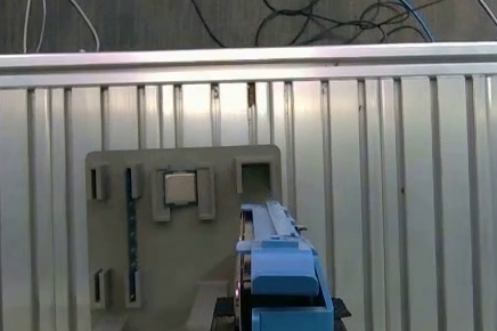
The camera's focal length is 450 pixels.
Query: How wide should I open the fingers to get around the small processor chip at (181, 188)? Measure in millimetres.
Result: 33
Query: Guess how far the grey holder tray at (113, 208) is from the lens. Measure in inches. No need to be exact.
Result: 19
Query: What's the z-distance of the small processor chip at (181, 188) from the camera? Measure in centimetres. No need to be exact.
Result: 47
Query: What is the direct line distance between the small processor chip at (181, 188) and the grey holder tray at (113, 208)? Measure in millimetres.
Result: 77
